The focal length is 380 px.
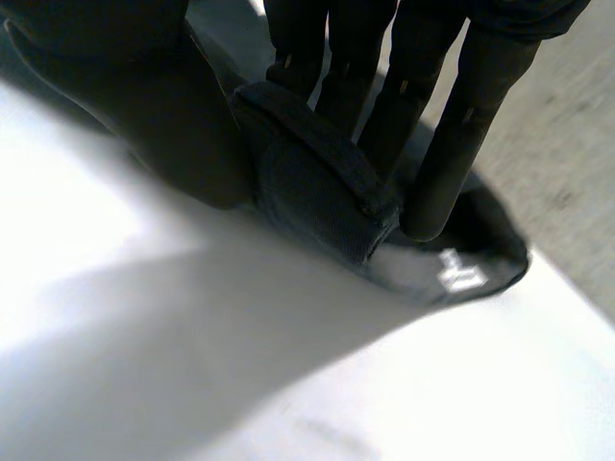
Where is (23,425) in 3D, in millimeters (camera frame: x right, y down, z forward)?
(-85, 61, 114)

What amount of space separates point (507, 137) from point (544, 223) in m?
0.14

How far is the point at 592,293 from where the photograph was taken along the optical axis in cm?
51.9

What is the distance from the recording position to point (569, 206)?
0.52m

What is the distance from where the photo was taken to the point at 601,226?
500 mm

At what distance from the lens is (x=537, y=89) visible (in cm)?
50.9

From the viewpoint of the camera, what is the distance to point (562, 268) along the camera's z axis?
54.0 cm

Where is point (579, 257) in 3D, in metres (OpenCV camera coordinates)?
(0.385, 0.043, 0.523)

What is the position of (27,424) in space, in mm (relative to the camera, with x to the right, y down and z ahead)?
(-85, 61, 115)

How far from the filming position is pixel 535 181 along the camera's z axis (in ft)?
1.77

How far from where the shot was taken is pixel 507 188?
22.29 inches

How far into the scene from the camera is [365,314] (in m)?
0.22

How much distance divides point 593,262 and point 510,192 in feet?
0.47

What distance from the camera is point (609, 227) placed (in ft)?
1.62
